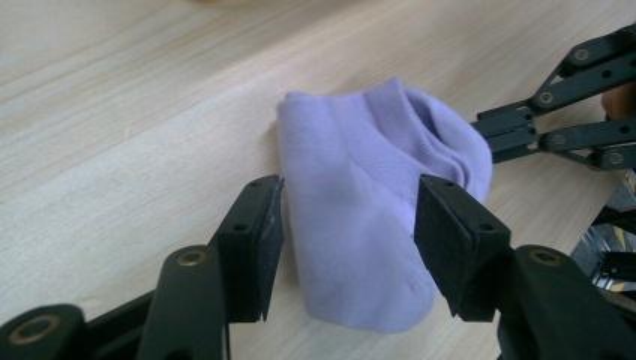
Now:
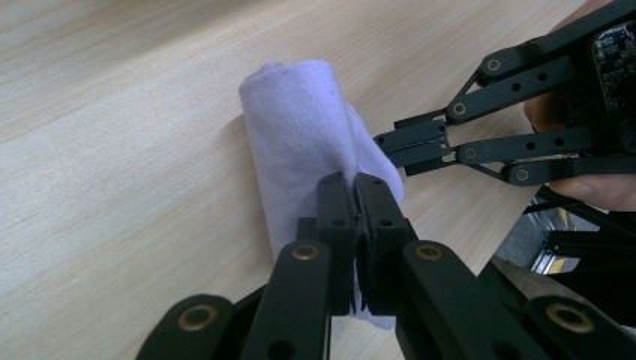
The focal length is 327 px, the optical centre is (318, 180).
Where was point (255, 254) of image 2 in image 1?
hidden
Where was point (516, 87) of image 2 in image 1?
[606, 74]
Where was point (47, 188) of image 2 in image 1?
[171, 173]
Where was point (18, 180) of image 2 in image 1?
[149, 166]
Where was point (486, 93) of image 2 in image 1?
[574, 82]
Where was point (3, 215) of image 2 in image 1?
[138, 195]
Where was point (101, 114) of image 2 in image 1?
[213, 109]
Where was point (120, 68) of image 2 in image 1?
[229, 69]
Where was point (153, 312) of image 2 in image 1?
hidden
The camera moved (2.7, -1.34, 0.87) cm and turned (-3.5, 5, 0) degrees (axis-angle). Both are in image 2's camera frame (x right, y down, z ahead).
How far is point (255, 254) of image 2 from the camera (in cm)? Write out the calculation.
Same point in image 1: hidden, so can't triangulate
Estimated depth ≈ 14.7 cm
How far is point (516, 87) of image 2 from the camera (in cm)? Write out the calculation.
Same point in image 1: (606, 74)
Lens distortion: small
With the camera's turn undone = (606, 74) rotated by (3.5, -5, 0) degrees = (564, 60)
Parallax in x = 564 − 516 = 48 px
Pixels from centre = 564 − 318 = 246 px
Depth = (focal length × move right − pixels from centre × move ahead) ÷ parallax = (327 × 2.7 − 246 × 0.87) ÷ 48 = (882.9 − 214.02) ÷ 48 = 668.88 ÷ 48 = 13.9 cm
